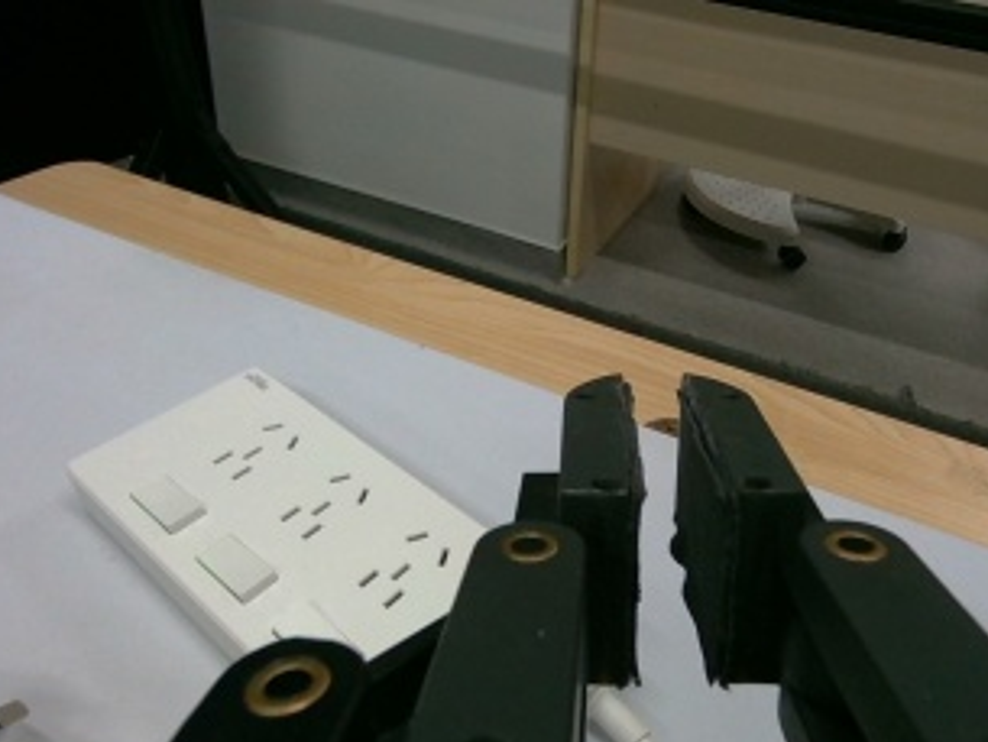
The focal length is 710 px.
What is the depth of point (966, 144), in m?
1.165
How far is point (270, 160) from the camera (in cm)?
176.2
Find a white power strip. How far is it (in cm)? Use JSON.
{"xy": [299, 542], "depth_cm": 25.4}
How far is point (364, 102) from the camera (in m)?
1.549
